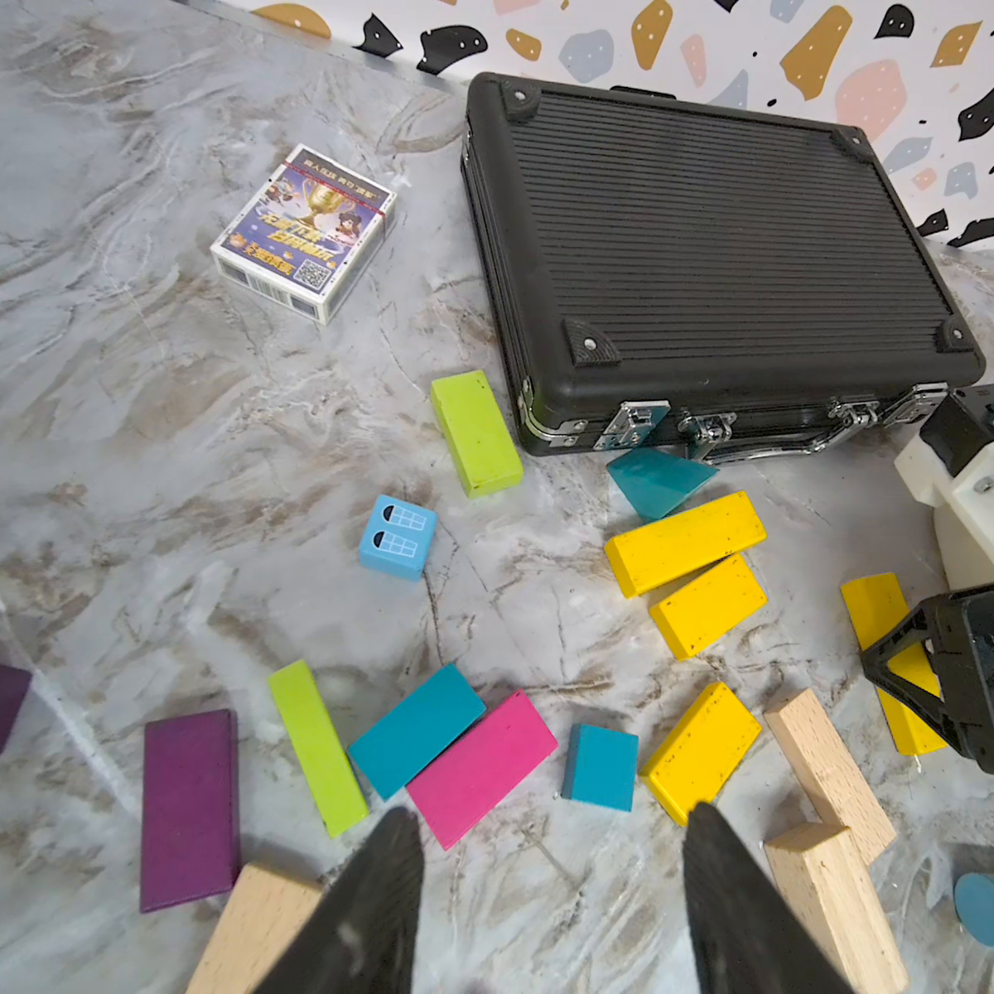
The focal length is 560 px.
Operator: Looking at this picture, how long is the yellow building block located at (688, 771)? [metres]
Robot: 0.060
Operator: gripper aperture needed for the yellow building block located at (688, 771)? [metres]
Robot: 0.033
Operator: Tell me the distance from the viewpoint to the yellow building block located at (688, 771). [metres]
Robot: 0.255
